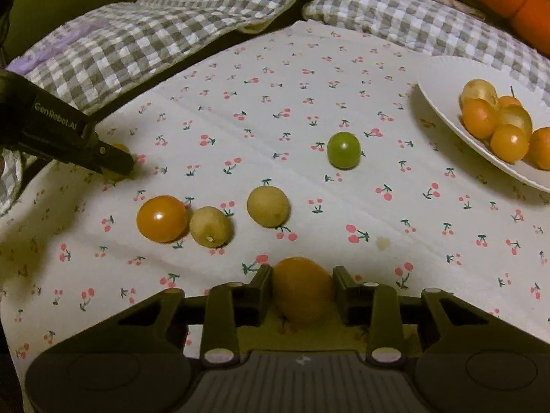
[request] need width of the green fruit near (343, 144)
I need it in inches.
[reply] 1.0
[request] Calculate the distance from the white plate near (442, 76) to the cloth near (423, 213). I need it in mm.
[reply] 173
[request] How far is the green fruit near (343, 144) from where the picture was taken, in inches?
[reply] 8.1
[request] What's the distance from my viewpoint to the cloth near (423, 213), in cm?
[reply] 19.4
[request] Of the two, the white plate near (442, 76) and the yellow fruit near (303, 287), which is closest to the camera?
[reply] yellow fruit
